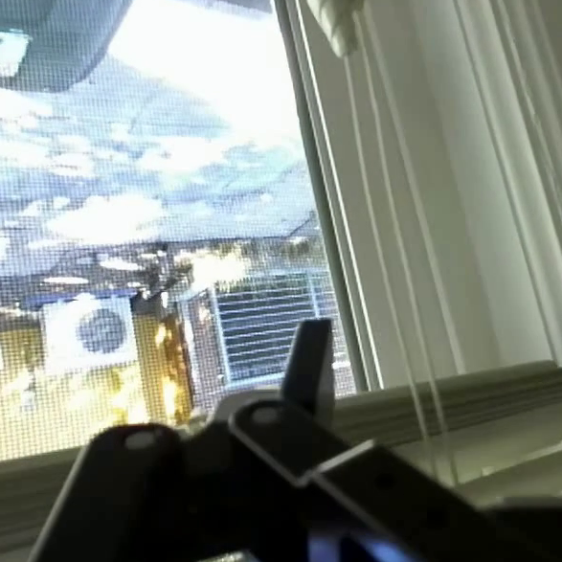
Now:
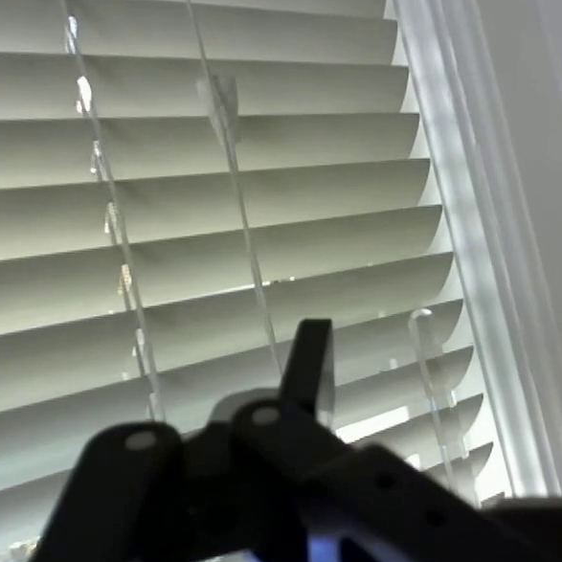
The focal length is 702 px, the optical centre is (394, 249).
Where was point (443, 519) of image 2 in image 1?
on the gripper
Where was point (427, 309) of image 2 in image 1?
out of view
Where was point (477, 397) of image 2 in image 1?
out of view
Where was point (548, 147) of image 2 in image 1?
out of view
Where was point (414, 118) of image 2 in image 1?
out of view
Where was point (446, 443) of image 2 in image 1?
out of view
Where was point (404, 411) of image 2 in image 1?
out of view
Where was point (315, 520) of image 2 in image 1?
on the gripper
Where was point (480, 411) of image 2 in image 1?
out of view
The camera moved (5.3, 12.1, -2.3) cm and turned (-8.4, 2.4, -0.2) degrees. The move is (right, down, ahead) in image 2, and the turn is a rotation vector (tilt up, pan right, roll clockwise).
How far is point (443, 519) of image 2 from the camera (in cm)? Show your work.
In image 1: it moves with the camera, so can't triangulate
Depth by eye ≈ 8.4 cm
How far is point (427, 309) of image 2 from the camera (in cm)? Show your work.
In image 1: out of view, so can't triangulate
Depth by eye ≈ 30.1 cm
